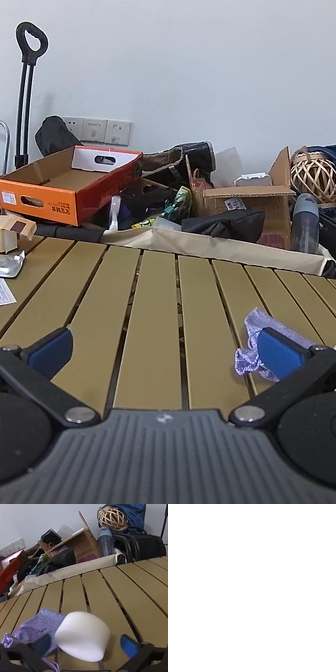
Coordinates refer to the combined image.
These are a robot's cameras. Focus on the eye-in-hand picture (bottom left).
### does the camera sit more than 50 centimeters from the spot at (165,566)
no

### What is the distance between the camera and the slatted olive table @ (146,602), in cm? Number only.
21.2

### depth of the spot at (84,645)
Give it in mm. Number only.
110

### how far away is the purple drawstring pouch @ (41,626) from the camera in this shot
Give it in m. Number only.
0.207

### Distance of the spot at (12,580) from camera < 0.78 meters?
yes

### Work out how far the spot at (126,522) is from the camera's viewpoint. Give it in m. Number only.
0.719

